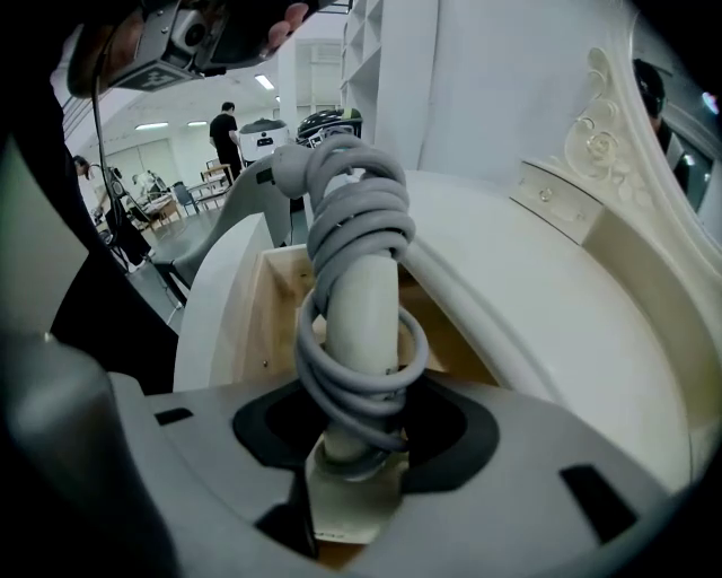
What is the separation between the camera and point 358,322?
7.5 centimetres

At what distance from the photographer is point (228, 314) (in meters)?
0.106

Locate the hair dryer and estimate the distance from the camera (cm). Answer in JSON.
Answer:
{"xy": [362, 304], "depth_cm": 7.6}

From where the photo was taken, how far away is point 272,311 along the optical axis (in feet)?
0.631

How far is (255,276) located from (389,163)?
0.548 ft

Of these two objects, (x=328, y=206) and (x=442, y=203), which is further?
(x=442, y=203)

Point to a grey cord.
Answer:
(359, 215)

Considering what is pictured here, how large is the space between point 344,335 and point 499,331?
0.083m

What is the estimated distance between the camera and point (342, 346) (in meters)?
0.075

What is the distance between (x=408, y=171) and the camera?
12.60 inches

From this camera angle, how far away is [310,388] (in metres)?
0.065

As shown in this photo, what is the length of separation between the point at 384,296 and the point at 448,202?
190 millimetres

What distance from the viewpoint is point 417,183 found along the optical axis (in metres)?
0.250

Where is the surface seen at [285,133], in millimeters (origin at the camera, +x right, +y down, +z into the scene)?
(-818, -1527, 1301)

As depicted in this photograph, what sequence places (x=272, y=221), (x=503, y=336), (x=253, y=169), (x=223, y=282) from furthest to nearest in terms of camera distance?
(x=272, y=221)
(x=253, y=169)
(x=223, y=282)
(x=503, y=336)

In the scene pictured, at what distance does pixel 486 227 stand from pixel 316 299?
186 millimetres

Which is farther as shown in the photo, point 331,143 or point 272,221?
point 272,221

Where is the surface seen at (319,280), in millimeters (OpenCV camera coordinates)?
(-23, -2, 83)

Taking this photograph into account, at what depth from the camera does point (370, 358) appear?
0.238 ft
